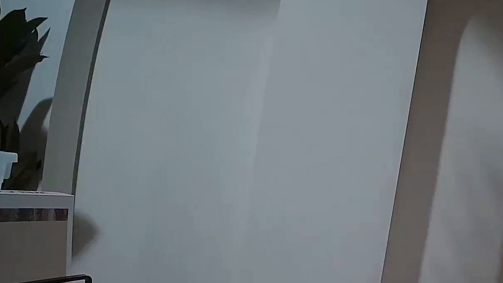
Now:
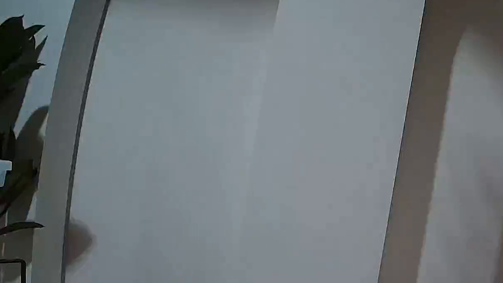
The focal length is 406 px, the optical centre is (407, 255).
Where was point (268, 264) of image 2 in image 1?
[273, 256]
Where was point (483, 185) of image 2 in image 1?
[487, 176]
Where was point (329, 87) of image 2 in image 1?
[334, 78]
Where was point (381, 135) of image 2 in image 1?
[386, 125]
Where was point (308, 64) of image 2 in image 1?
[312, 55]
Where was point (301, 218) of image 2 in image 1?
[306, 210]
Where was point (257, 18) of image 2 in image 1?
[261, 9]
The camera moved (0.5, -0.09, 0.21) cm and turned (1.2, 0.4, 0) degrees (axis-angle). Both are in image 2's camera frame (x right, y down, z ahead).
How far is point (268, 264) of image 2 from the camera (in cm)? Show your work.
Match in image 1: (273, 256)
Lens distortion: small
Without the rotation = (273, 256) rotated by (-1.2, -0.4, 0) degrees = (270, 265)
Disparity in x = 270 - 268 = 2 px, too small to triangulate
Depth by eye ≈ 138.2 cm
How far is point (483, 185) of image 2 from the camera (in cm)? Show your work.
Match in image 1: (487, 176)
Lens distortion: small
Without the rotation = (487, 176) rotated by (-1.2, -0.4, 0) degrees = (484, 185)
Disparity in x = 484 - 483 = 1 px, too small to triangulate
Depth by eye ≈ 161.1 cm
